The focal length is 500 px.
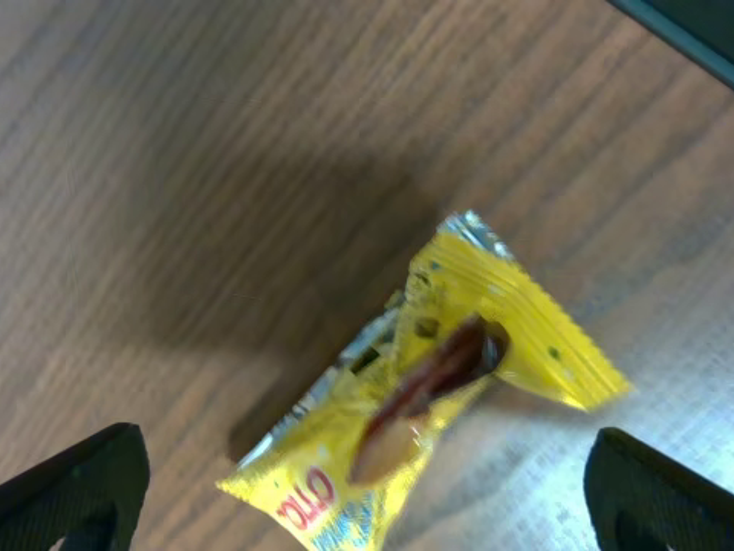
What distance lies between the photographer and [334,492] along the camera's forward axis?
0.114 metres

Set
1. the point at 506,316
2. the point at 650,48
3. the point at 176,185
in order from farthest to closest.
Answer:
the point at 176,185 → the point at 650,48 → the point at 506,316

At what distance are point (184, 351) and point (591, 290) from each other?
0.127 meters

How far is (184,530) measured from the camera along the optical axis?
6.60 inches

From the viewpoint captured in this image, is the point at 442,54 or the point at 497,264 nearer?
the point at 497,264

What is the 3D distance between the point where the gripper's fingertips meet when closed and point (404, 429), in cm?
2.0

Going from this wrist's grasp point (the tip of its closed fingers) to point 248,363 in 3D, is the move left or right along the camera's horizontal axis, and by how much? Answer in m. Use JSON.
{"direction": "left", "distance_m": 0.036}

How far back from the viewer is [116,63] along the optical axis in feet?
0.548

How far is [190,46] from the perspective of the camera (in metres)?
0.161

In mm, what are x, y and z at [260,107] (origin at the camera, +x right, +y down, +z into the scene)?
(-33, -53, 156)

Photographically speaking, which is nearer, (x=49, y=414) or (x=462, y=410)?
(x=462, y=410)

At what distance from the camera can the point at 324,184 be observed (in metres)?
0.152

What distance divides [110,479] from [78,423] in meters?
0.112

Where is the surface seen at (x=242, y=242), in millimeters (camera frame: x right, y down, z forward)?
(-40, -10, 159)

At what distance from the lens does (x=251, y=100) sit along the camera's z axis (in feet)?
0.513

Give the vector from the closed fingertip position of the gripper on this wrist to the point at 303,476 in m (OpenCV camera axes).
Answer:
(-0.013, 0.014, 0.023)

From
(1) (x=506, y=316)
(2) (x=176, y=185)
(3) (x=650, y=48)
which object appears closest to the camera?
(1) (x=506, y=316)

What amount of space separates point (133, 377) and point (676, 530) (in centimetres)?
16.0

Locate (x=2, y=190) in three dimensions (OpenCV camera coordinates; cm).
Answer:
(-13.4, -3.1, 18.0)

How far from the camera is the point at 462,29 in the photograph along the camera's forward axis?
14.1cm

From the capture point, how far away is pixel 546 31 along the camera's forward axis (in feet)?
0.446

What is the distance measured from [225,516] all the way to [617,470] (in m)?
0.128

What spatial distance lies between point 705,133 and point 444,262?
0.262 feet

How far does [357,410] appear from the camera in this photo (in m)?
0.118

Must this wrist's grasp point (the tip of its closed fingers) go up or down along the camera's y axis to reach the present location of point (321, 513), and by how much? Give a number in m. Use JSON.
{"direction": "down", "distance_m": 0.024}

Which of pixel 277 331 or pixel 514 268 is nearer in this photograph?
pixel 514 268
